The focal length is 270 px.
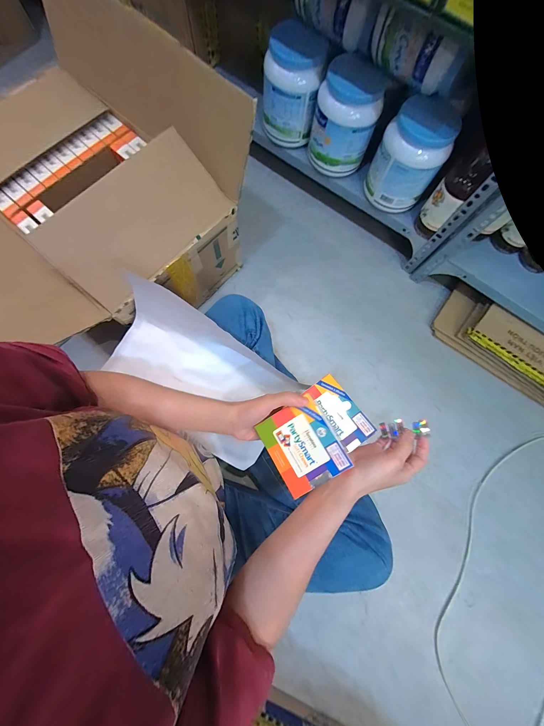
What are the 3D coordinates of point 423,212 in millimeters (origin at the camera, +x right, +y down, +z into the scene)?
(354, -352, 619)

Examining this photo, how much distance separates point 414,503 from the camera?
630mm

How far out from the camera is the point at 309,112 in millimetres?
623

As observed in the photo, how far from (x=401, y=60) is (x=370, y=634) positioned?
115.5 cm

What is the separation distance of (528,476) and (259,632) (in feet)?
2.46

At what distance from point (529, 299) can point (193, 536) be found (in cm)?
86.7

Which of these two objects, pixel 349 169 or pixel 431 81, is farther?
pixel 349 169

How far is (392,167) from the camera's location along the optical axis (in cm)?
56.8

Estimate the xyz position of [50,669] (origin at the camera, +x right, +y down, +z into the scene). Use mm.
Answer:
(-122, 169, 146)

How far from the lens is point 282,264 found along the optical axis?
0.76m

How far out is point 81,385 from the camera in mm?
297

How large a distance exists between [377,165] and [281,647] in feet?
3.54

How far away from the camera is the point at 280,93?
0.60 meters

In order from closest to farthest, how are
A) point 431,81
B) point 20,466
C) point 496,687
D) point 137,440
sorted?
point 20,466, point 137,440, point 431,81, point 496,687

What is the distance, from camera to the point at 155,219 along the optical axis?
1.622 feet

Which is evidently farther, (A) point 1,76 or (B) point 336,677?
(A) point 1,76

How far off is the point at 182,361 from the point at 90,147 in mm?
522

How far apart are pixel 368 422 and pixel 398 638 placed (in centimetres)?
57.3

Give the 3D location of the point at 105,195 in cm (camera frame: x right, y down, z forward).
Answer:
(-28.4, -28.6, 45.3)

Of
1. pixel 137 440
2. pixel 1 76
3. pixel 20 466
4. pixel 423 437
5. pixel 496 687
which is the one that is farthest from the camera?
pixel 1 76

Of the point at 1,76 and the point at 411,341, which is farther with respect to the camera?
the point at 1,76

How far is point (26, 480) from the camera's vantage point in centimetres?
18.0

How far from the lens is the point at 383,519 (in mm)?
615
